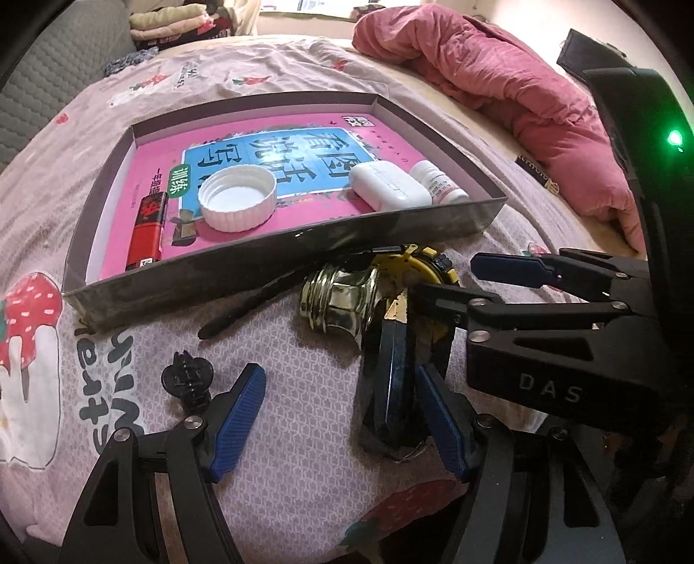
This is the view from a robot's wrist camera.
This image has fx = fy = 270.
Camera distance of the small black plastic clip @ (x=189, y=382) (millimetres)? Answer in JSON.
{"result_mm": 93}

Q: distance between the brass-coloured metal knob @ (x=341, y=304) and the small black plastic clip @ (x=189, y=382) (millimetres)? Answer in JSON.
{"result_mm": 75}

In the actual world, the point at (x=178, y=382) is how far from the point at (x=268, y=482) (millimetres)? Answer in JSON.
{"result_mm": 59}

